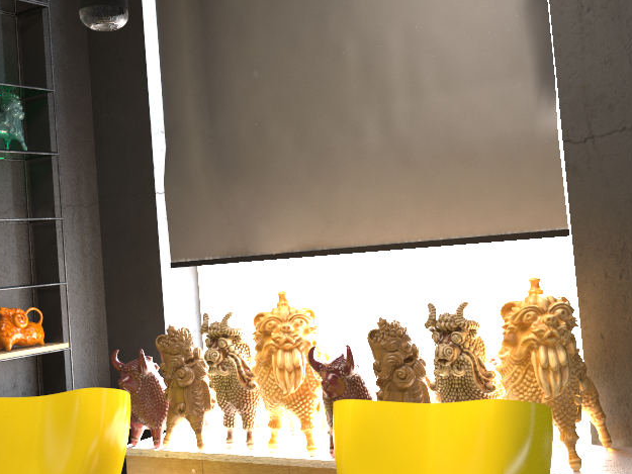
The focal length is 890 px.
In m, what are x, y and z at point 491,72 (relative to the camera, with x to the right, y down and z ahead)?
(0.74, -0.70, 3.71)

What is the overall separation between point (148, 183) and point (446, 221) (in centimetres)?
179

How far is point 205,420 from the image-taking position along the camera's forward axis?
168 inches

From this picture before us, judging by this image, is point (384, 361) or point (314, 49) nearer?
point (384, 361)

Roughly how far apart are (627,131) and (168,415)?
225cm

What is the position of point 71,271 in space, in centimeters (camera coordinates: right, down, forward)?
(-130, 18, 490)

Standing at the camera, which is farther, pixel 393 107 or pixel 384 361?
pixel 393 107

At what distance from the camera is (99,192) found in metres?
5.07

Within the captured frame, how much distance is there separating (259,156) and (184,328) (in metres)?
0.94

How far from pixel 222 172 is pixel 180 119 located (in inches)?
16.0

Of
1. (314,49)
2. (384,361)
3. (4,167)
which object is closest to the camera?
(384,361)

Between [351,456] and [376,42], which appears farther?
[376,42]

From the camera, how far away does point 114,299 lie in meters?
5.03

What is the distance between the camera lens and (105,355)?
5050mm

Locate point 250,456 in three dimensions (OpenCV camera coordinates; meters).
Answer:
(-0.26, 0.88, 3.68)

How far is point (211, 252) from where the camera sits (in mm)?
4625

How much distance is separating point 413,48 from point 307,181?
0.81 m

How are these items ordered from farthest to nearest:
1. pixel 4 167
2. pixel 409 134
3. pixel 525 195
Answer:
1. pixel 4 167
2. pixel 409 134
3. pixel 525 195

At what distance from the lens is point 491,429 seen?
2374 mm

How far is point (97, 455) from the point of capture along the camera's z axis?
3.38 meters

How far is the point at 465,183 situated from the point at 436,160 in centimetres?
17

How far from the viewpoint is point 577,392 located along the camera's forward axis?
9.75 ft

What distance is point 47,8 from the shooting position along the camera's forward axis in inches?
192
